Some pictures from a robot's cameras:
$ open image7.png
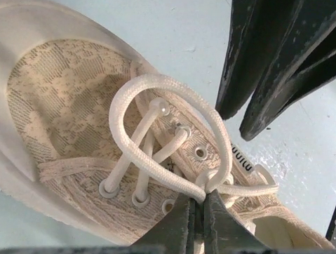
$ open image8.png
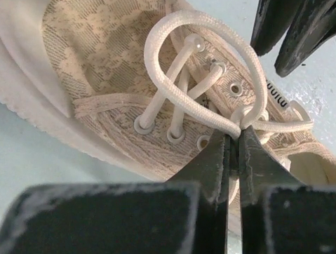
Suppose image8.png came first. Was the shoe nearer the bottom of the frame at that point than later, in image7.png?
no
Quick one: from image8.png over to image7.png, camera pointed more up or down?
up
